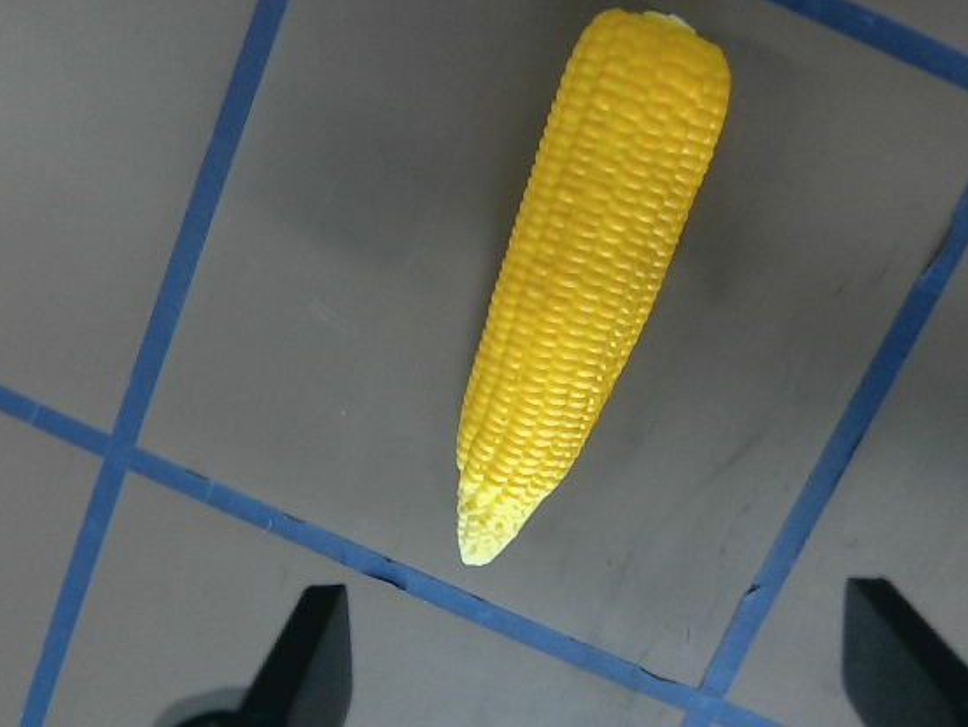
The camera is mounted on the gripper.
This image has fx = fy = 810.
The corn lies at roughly 22 cm from the camera.
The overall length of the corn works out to 18 cm.
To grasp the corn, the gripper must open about 5 cm.
